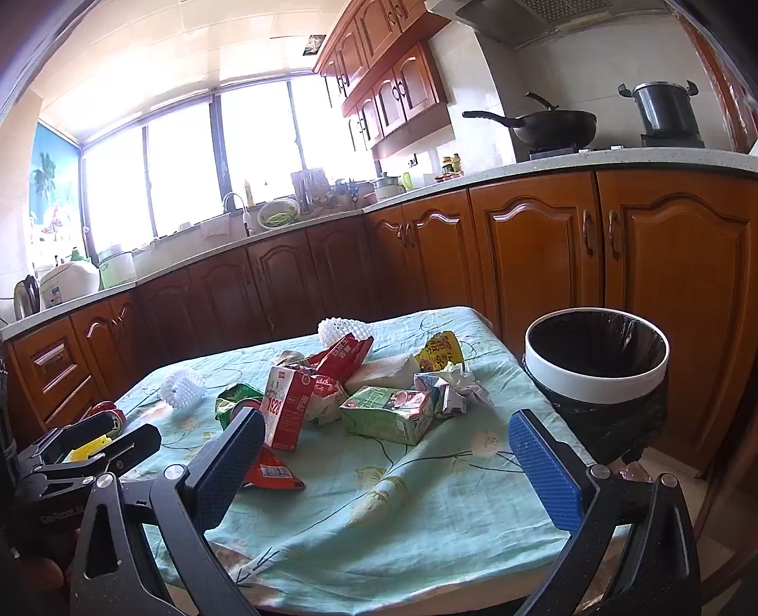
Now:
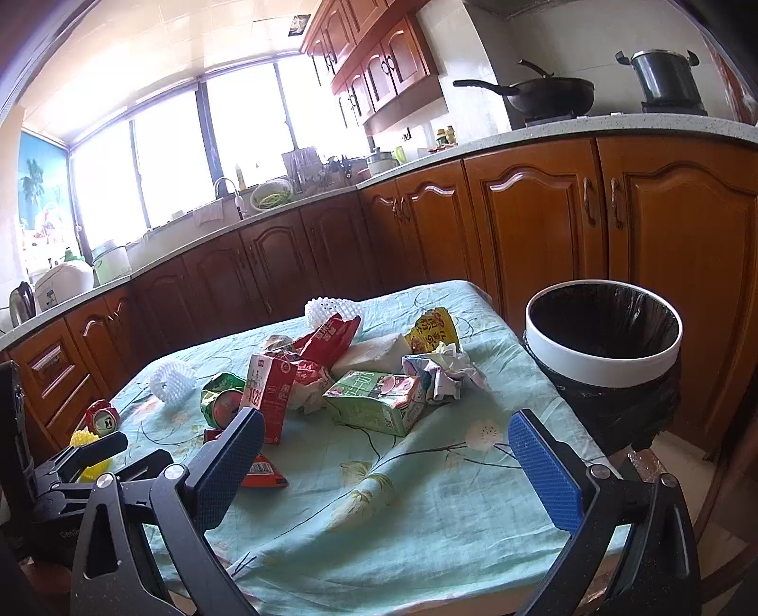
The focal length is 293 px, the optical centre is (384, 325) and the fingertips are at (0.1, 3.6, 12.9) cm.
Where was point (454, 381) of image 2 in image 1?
[461, 396]
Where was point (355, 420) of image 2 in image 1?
[369, 431]
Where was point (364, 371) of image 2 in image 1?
[377, 387]
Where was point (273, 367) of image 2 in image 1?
[294, 379]
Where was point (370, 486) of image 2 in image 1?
[387, 487]
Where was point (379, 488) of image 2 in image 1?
[395, 488]
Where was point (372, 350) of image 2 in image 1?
[385, 368]
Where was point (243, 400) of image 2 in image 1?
[261, 408]
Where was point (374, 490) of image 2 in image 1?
[390, 490]
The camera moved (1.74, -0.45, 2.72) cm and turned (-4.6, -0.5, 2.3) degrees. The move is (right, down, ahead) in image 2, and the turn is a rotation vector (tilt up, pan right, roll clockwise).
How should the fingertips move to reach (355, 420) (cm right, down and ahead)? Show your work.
Same point in image 1: (369, 431)
Lens distortion: small
With the camera's turn undone = (369, 431) rotated by (4.6, 0.5, -2.3) degrees = (376, 406)
Parallax in x = 376 - 355 = 21 px
Pixels from centre = 376 - 384 = -8 px
Depth = (focal length * move right - pixels from centre * move ahead) / parallax = (293 * 1.74 - (-8) * 2.72) / 21 = (509.82 - (-21.76)) / 21 = 531.58 / 21 = 25.3 cm
Right of the camera: about -2.7 cm
Down from the camera: about 8.6 cm
From the fingertips = (right, down, depth) - fingertips = (-2.7, 8.6, 25.3) - (0.1, 3.6, 12.9) = (-2.8, 5.0, 12.4) cm
Between the fingers? no
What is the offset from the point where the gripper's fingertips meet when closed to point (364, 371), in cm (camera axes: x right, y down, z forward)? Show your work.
Same point in image 1: (377, 387)
Lens distortion: small
With the camera's turn undone = (377, 387) rotated by (4.6, 0.5, -2.3) degrees = (382, 363)
Parallax in x = 382 - 364 = 18 px
Pixels from centre = 382 - 384 = -2 px
Depth = (focal length * move right - pixels from centre * move ahead) / parallax = (293 * 1.74 - (-2) * 2.72) / 18 = (509.82 - (-5.44)) / 18 = 515.26 / 18 = 28.6 cm
Right of the camera = (x - centre x) * depth / focal length = (364 - 384) * 28.6 / 293 = -2.0 cm
Down from the camera = (y - centre y) * depth / focal length = (371 - 325) * 28.6 / 293 = 4.5 cm
From the fingertips = (right, down, depth) - fingertips = (-2.0, 4.5, 28.6) - (0.1, 3.6, 12.9) = (-2.1, 0.9, 15.7) cm
Between the fingers? no
